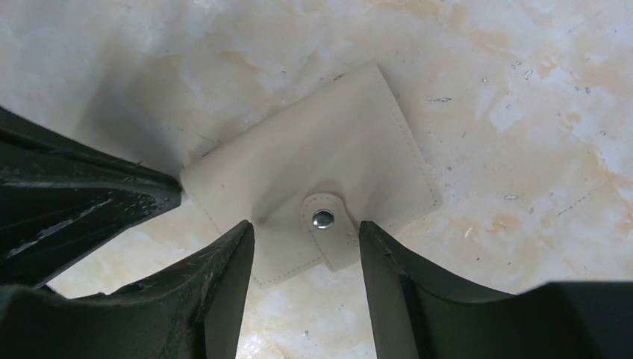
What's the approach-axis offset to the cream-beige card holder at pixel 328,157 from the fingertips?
2.2 cm.

